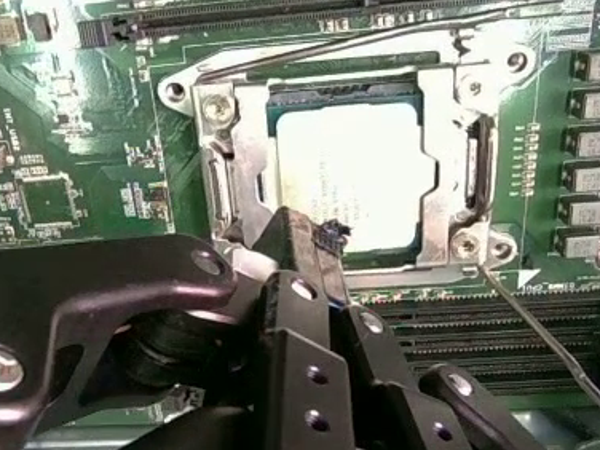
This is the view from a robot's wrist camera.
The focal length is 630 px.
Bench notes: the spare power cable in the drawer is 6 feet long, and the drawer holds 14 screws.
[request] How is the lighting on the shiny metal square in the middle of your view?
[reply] Very bright and overexposed
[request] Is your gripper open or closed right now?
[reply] It looks closed
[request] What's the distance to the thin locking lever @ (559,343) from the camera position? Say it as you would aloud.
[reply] twenty-one centimetres
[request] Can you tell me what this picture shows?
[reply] My dark gripper is reaching over a green circuit board toward a processor held in a metal-framed socket.
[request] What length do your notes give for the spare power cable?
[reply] 6 feet
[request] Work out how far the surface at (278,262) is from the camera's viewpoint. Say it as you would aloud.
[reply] fourteen centimetres
